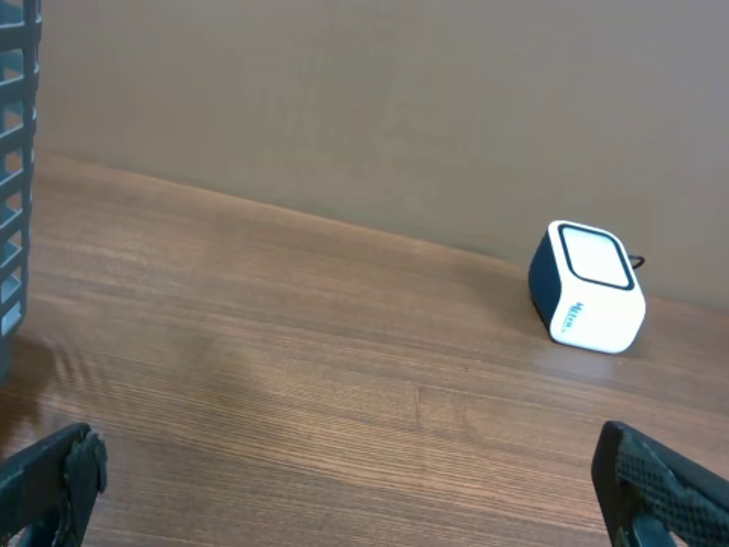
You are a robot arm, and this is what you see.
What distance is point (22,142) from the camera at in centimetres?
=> 23
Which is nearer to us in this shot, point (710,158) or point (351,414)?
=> point (351,414)
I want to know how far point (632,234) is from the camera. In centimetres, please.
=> 64
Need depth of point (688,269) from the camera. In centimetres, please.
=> 66
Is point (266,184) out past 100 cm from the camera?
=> No
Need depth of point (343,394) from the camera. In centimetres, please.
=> 36
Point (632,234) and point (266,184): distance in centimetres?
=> 48
